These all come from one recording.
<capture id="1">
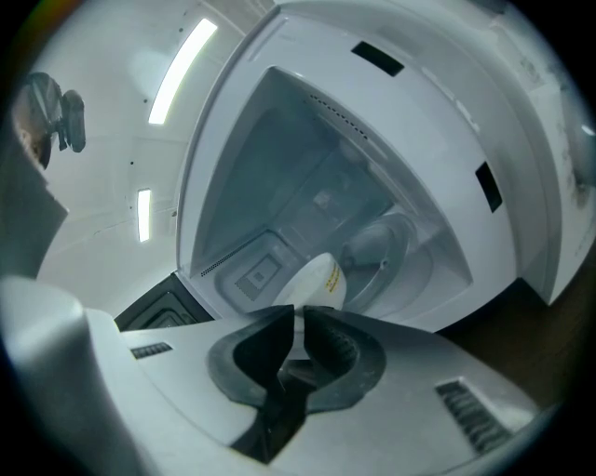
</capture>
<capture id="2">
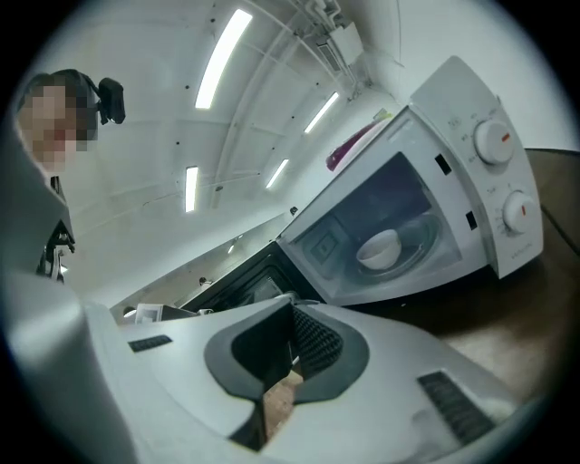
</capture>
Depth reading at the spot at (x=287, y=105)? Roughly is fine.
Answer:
approx. 248 cm
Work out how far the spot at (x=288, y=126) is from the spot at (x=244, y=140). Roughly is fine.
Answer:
approx. 133 cm
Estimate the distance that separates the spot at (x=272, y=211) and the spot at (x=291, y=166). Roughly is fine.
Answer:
approx. 179 cm
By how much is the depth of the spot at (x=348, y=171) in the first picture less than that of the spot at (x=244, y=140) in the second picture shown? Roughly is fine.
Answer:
238 cm
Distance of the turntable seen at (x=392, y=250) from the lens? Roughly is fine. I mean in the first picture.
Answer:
approx. 15 cm
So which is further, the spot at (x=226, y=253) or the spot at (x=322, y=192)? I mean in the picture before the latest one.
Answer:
the spot at (x=322, y=192)
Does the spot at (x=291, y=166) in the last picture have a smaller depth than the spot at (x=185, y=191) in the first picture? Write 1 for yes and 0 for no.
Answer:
0
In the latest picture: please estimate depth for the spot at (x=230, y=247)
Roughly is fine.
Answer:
approx. 463 cm
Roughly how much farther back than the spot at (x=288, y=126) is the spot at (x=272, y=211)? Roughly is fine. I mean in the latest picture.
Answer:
approx. 200 cm
